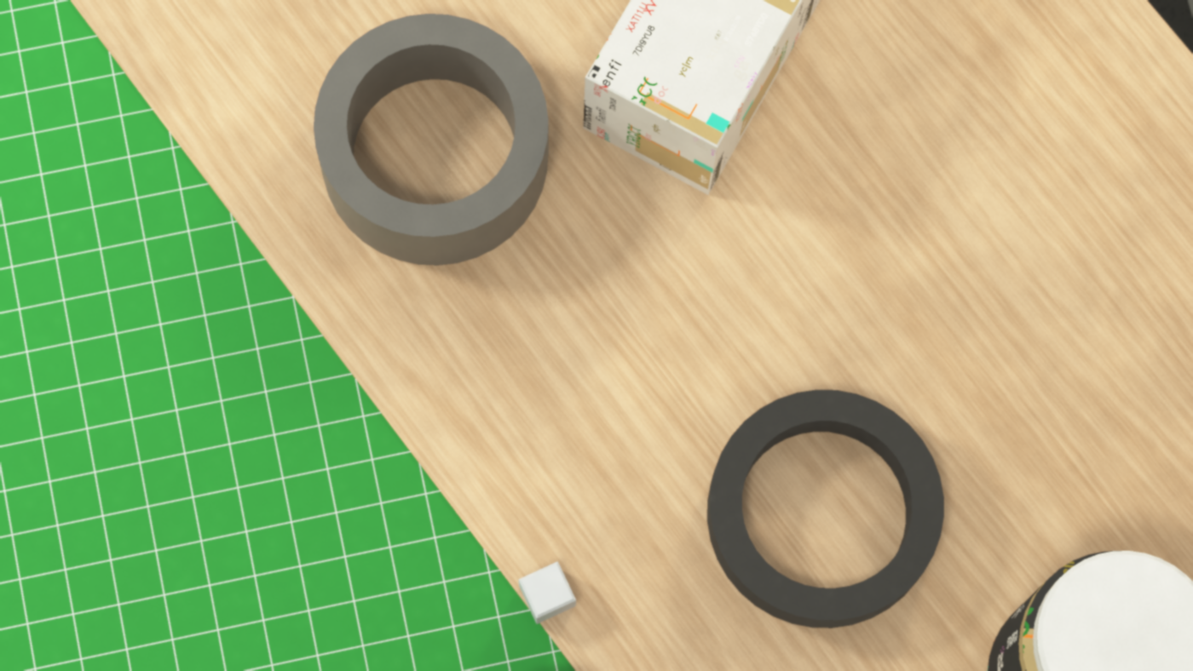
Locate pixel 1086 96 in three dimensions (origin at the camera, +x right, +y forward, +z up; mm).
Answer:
(231, 1369, 113)

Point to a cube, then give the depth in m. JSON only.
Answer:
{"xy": [547, 593], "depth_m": 1.287}

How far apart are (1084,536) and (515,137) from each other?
1.032ft

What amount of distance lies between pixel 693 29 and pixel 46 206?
0.312 m

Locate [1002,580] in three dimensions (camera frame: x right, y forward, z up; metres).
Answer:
(0.183, 1.311, -0.111)

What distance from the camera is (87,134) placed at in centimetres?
135.7

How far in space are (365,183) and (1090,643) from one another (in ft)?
1.248

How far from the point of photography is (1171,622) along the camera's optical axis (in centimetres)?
118.2

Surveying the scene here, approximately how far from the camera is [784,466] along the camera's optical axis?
4.338 feet

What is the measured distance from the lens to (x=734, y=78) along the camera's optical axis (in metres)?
1.290

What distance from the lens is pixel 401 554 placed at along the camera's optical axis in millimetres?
1310

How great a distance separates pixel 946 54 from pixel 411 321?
0.928ft

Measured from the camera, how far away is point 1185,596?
3.886 ft

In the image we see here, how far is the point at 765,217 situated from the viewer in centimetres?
135.1

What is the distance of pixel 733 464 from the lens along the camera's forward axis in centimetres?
129.8
